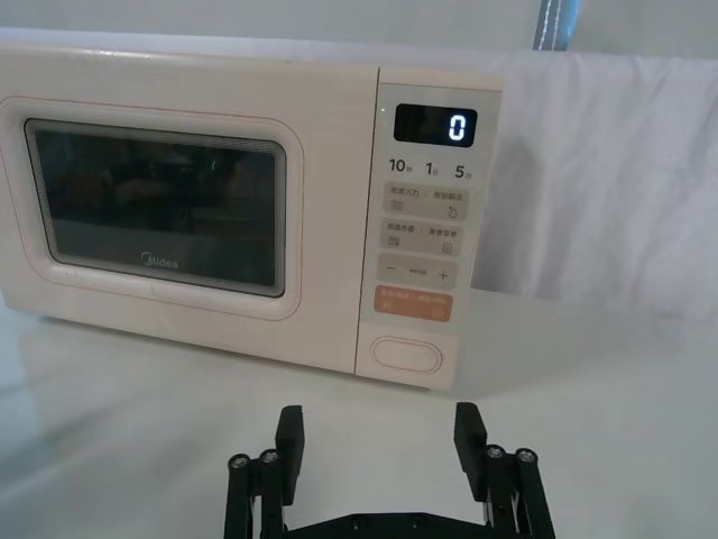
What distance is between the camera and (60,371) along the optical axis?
0.367 m

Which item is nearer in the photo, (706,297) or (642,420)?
(642,420)

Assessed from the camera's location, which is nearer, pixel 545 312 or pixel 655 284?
pixel 545 312

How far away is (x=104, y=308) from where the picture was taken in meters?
0.402

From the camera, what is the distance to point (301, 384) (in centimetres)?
37.8

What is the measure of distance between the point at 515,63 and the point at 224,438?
1.821 feet

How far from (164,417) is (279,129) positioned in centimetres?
22.9

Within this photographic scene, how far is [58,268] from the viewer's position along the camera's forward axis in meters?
0.397

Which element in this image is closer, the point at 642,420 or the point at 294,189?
the point at 294,189

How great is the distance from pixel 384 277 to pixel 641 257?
46.9cm

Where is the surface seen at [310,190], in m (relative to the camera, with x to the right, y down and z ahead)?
(-0.035, -0.060, 0.324)

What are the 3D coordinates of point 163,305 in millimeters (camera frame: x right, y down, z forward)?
(-172, 30, 389)

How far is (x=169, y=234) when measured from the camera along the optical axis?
36.7 cm

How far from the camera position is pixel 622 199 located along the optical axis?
0.595 m

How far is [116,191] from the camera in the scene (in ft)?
1.180

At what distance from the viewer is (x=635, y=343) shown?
0.488m

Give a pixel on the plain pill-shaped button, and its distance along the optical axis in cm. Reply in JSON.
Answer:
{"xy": [407, 353], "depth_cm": 35.6}

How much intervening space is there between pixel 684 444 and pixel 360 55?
55.2 centimetres
